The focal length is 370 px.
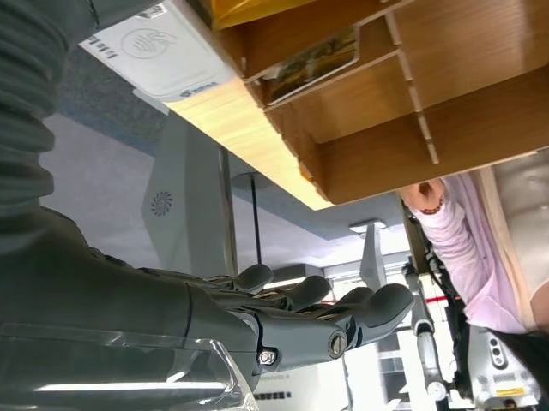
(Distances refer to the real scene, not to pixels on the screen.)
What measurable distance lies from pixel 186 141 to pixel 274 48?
1.133 m

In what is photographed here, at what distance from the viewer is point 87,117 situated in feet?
5.348

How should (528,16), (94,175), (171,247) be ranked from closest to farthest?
(528,16) < (171,247) < (94,175)

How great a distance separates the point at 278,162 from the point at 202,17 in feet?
0.923

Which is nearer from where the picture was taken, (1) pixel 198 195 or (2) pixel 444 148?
(2) pixel 444 148

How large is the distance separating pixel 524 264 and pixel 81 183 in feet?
7.357

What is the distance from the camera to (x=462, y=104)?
28.1 centimetres

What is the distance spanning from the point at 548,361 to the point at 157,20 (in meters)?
0.920

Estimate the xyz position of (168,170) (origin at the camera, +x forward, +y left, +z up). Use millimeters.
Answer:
(1309, 364, 120)

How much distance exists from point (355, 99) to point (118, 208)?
8.639 feet

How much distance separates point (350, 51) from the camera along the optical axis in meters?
0.187

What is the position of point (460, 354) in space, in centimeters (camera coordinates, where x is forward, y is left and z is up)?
(166.3, -87.3, -70.5)

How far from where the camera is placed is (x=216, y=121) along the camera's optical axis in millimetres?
424

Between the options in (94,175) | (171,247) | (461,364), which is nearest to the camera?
(171,247)

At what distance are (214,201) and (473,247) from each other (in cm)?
87.0

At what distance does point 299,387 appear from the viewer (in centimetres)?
504.3

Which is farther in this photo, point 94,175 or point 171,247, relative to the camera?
point 94,175

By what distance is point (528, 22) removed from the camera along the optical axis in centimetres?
23.5

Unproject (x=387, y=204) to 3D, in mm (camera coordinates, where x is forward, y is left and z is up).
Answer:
(3215, -1001, 11)

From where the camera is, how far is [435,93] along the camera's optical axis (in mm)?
283

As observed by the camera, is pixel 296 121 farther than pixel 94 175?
No

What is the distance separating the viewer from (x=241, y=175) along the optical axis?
2.360 meters

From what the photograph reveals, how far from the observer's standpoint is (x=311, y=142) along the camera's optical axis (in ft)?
1.061
